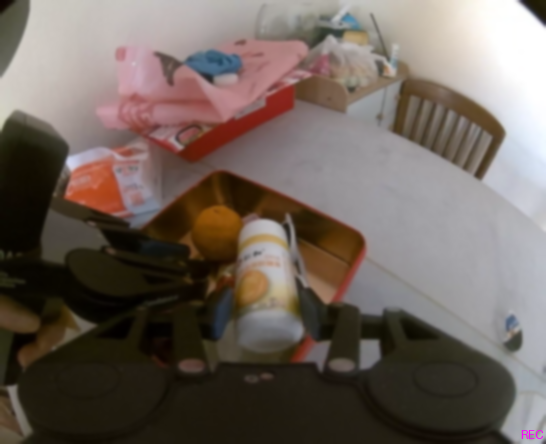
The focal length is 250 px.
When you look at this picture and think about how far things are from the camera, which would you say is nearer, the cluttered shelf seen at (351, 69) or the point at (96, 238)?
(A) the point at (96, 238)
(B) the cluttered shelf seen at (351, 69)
(A)

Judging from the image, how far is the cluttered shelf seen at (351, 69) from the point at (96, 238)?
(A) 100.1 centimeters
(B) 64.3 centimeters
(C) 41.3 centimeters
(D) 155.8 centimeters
(B)

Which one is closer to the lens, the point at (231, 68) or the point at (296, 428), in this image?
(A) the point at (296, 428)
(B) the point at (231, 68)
(A)

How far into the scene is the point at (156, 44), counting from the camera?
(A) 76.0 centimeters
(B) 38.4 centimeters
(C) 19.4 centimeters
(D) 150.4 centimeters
(B)

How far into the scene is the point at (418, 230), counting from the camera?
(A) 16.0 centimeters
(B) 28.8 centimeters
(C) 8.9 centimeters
(B)

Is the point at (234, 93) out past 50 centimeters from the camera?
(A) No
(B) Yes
(A)

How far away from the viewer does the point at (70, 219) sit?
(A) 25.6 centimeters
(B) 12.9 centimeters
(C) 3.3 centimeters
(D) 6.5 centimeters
(B)

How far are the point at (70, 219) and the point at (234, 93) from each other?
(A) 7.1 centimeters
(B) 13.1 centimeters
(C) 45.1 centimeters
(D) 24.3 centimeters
(D)

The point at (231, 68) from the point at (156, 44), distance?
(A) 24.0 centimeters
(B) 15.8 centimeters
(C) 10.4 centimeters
(A)

